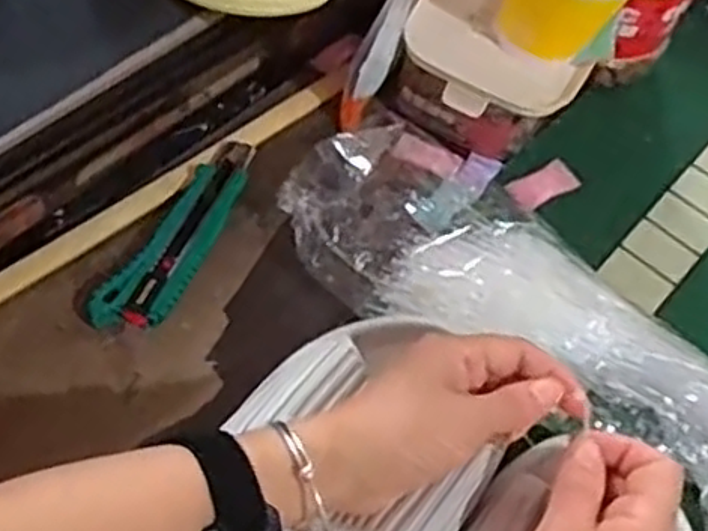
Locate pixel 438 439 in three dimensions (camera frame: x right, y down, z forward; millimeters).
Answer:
(34, 76, 399)

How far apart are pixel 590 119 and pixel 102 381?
1.227 feet

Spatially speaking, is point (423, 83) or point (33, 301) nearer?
point (33, 301)

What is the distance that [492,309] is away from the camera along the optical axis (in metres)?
0.494

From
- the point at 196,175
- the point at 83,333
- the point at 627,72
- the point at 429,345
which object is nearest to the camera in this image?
the point at 429,345

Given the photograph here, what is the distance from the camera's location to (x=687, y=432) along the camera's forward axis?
1.605 ft

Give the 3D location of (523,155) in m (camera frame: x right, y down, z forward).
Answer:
(0.106, -0.072, 0.602)

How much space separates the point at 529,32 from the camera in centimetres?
54.6

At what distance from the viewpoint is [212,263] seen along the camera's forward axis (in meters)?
0.512

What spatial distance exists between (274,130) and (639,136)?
9.66 inches

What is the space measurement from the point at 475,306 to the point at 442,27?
0.603 feet

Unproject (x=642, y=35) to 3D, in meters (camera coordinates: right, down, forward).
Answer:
(0.181, -0.149, 0.615)

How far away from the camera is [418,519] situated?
407 mm

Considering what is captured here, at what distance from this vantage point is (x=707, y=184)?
62.8 cm

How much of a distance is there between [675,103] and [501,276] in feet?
0.781

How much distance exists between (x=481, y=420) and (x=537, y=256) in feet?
0.435

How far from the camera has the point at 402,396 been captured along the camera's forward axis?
0.397 m

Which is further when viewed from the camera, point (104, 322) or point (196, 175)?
point (196, 175)

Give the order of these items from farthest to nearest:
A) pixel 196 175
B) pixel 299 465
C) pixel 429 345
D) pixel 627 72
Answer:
1. pixel 627 72
2. pixel 196 175
3. pixel 429 345
4. pixel 299 465

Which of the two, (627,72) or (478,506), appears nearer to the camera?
(478,506)

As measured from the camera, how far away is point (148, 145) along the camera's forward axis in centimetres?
52.4

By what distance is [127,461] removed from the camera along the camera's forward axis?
326mm

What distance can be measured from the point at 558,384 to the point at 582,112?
0.266 m
